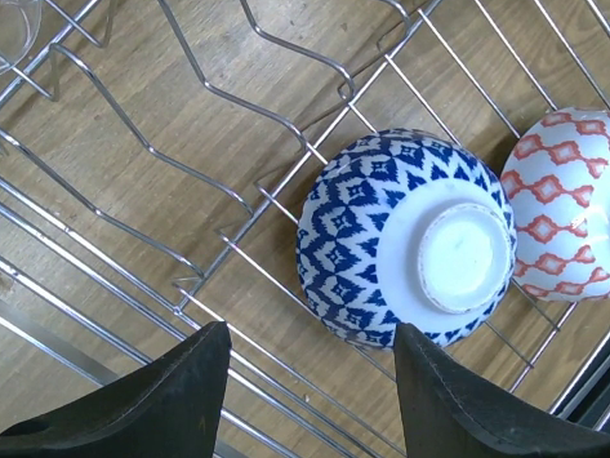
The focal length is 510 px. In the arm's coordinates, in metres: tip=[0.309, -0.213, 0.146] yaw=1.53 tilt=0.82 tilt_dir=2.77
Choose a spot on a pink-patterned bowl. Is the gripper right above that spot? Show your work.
Pink-patterned bowl: pixel (600, 190)
Going straight down, the gripper lands at: (241, 280)
Error right in the picture ~ 0.166 m
Error up in the picture ~ 0.047 m
Picture right, in the arm's axes = (cos(yaw), sin(yaw)) = (cos(1.53), sin(1.53)) = (0.041, 0.999)
Picture up, in the arm's axes = (-sin(yaw), cos(yaw)) = (-0.999, 0.041)
Move = error right * picture right + error up * picture up = 0.166 * (0.041, 0.999) + 0.047 * (-0.999, 0.041) = (-0.040, 0.168) m
New position = tip + move = (0.309, -0.213) + (-0.040, 0.168) = (0.269, -0.045) m
Length of the move = sqrt((-0.040)**2 + 0.168**2) = 0.173 m
Lined up (within 0.02 m)? 0.173 >= 0.02, so no
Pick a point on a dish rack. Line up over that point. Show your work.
Dish rack: pixel (415, 71)
Going straight down, the gripper lands at: (241, 280)
Error right in the picture ~ 0.099 m
Error up in the picture ~ 0.115 m
Picture right, in the arm's axes = (cos(yaw), sin(yaw)) = (cos(1.53), sin(1.53)) = (0.041, 0.999)
Picture up, in the arm's axes = (-sin(yaw), cos(yaw)) = (-0.999, 0.041)
Move = error right * picture right + error up * picture up = 0.099 * (0.041, 0.999) + 0.115 * (-0.999, 0.041) = (-0.111, 0.104) m
New position = tip + move = (0.309, -0.213) + (-0.111, 0.104) = (0.198, -0.109) m
Length of the move = sqrt((-0.111)**2 + 0.104**2) = 0.152 m
Lined up to begin with (within 0.02 m)? 0.152 >= 0.02, so no
